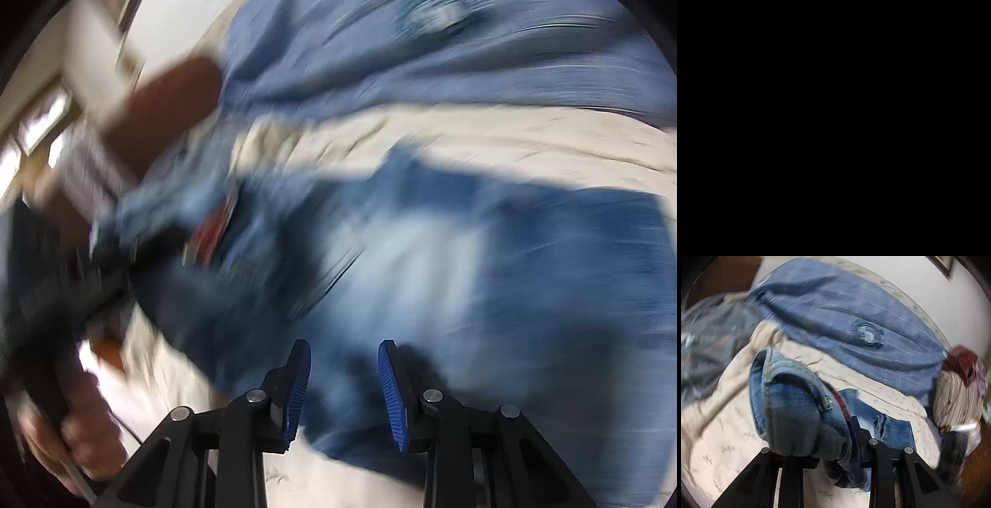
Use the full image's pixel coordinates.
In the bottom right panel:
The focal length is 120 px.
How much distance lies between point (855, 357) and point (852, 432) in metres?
0.39

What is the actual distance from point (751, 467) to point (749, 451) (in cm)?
12.5

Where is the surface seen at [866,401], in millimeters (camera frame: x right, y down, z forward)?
(94, 38, 358)

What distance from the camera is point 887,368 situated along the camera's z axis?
1.574 ft

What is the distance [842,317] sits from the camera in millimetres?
402

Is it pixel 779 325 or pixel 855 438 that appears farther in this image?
pixel 779 325

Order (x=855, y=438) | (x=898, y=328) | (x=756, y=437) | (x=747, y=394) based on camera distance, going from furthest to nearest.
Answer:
(x=898, y=328)
(x=747, y=394)
(x=756, y=437)
(x=855, y=438)

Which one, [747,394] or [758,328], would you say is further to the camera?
[758,328]

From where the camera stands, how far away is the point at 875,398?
1.285ft

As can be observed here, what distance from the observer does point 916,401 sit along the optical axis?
0.50 m

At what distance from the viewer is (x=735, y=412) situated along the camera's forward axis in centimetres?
15.7

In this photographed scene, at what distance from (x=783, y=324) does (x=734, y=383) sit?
0.959 feet

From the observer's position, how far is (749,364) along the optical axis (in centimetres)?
23.8

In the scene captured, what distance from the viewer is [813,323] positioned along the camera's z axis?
0.36 m

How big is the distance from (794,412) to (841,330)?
0.40 meters

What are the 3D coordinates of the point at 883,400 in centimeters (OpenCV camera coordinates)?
(17.3, 4.1, 40.6)

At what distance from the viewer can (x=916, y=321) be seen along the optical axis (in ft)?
1.44
